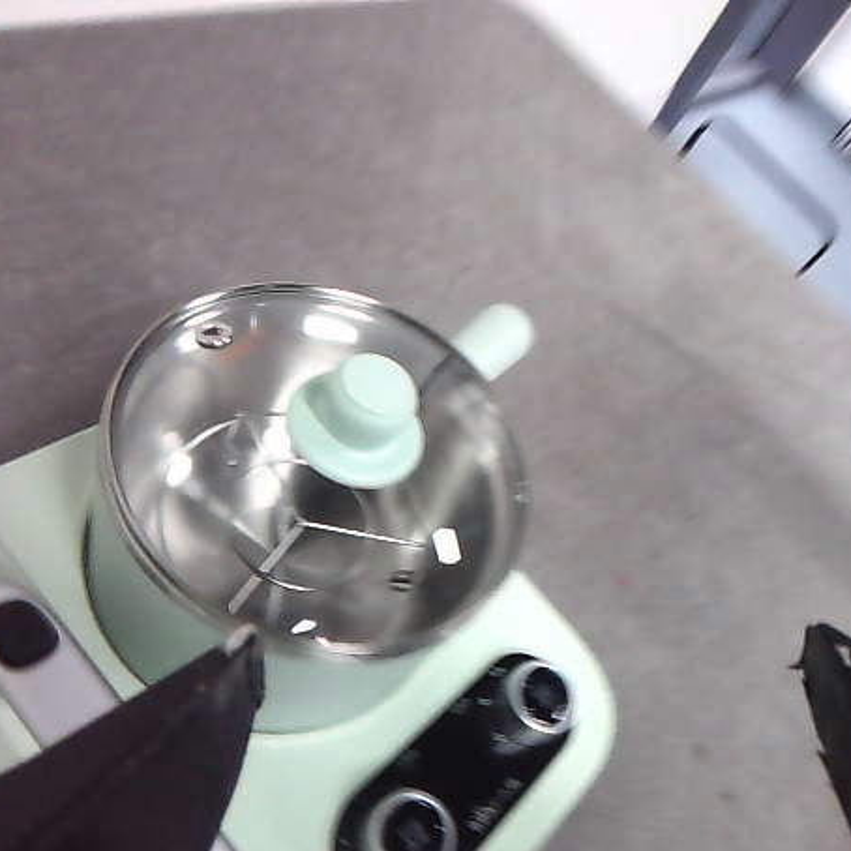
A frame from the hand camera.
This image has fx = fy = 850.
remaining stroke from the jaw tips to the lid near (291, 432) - 16.8 cm
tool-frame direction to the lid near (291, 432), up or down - Down
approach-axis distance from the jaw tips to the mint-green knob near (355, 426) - 16.4 cm
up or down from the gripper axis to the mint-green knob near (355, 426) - Down
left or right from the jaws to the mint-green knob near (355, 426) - Left
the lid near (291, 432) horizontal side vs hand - Left
